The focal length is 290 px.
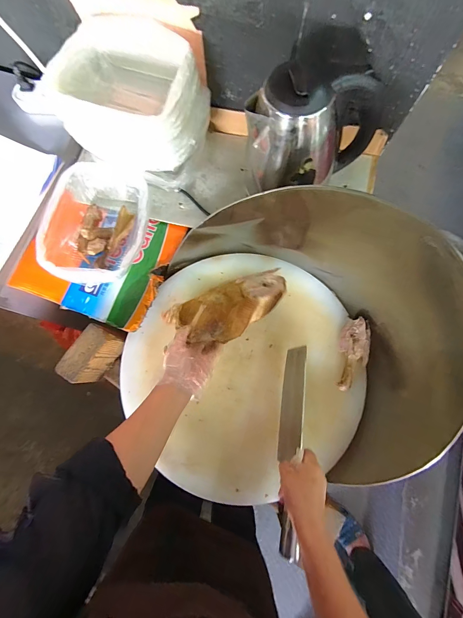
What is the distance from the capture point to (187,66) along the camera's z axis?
1.540 ft

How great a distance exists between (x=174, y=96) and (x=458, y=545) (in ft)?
5.57

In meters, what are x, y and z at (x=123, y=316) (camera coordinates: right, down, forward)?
(-0.213, 0.015, 0.574)

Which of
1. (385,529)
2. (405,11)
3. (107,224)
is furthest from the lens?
(385,529)

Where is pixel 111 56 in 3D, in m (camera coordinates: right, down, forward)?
(-0.225, -0.475, 0.550)

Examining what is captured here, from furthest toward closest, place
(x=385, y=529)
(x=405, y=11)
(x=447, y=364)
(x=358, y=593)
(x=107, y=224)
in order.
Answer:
(x=385, y=529) > (x=358, y=593) > (x=107, y=224) > (x=447, y=364) > (x=405, y=11)

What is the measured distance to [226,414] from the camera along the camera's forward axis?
1.883 feet

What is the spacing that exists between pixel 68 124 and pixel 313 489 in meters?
0.73

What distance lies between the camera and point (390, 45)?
1.447 ft

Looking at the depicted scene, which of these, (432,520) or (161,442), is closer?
(161,442)

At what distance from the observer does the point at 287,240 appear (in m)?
0.62

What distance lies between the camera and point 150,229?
0.61 metres

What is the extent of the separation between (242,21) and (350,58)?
0.18 metres

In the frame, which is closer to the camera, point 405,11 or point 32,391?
point 405,11

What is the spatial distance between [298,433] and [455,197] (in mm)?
1960

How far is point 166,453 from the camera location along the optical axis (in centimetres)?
53.7

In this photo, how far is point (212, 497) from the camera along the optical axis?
0.53 metres

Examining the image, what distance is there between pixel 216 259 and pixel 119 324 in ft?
0.79

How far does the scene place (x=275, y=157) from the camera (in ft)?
1.50

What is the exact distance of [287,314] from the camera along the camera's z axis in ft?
1.97

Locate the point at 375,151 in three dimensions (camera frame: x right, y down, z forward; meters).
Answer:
(0.295, -0.320, 0.597)

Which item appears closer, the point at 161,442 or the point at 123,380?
the point at 161,442

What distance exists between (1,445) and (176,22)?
5.168 ft
